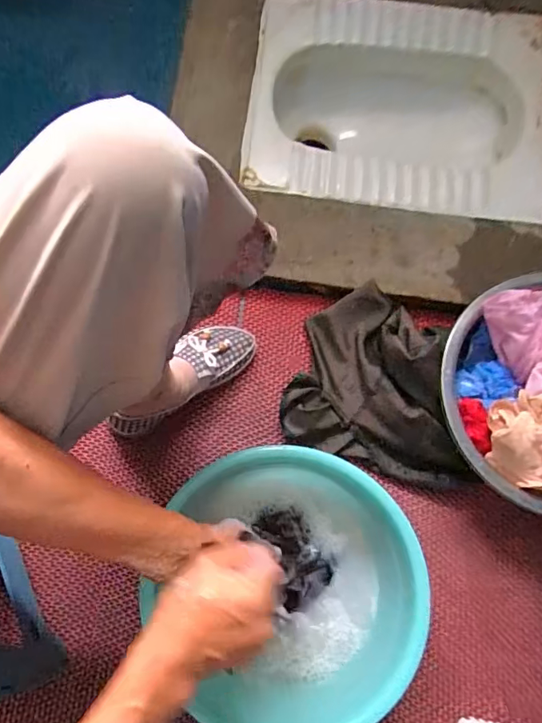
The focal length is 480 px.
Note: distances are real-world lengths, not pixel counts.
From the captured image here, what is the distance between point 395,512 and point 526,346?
29.7 cm

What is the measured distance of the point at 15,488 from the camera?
30.8 cm

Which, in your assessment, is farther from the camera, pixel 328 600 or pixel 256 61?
pixel 256 61

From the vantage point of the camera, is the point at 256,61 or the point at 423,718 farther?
the point at 256,61

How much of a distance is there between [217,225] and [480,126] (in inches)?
27.75

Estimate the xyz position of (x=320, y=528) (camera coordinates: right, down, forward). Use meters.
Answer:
(0.064, 0.224, 0.634)

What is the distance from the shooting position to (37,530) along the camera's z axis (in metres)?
0.330

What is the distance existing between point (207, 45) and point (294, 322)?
0.451 m

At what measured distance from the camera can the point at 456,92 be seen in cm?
90.3

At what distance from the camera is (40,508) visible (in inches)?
12.59

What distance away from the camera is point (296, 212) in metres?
0.788

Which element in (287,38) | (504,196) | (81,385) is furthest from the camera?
(287,38)

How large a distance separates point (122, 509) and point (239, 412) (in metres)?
0.376

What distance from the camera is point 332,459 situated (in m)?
0.575

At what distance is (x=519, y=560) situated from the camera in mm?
692

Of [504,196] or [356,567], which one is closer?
[356,567]

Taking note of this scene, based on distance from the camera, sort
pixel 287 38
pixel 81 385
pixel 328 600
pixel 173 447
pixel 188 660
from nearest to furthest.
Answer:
pixel 188 660, pixel 81 385, pixel 328 600, pixel 173 447, pixel 287 38

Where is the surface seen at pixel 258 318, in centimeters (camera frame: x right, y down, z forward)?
(-2.2, -6.2, 77.0)

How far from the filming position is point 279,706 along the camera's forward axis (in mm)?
521

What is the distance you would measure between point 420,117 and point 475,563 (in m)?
0.741

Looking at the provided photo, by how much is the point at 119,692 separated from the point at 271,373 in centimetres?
50.0

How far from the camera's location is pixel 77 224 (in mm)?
285

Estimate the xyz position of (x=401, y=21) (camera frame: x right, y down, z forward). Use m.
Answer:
(0.205, -0.542, 0.877)
